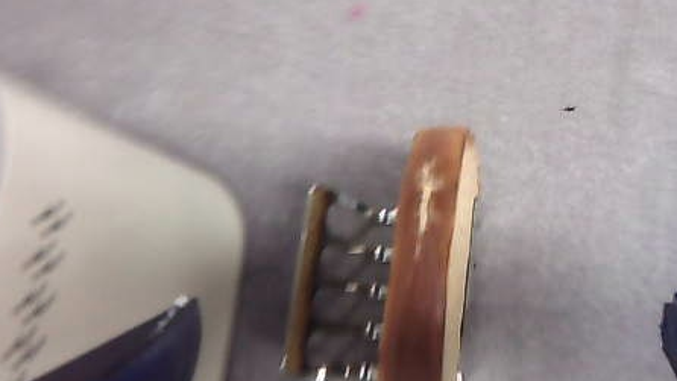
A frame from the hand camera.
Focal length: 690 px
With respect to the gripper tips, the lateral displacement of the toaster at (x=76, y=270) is 12.2 centimeters left.
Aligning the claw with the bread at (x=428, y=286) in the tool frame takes 0.2 centimeters left and 2.6 centimeters down.
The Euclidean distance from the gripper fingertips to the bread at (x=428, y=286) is 6.6 centimeters.
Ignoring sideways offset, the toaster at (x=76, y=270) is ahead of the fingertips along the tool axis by 9.5 centimeters.
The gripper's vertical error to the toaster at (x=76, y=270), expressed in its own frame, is 4.0 centimeters down.
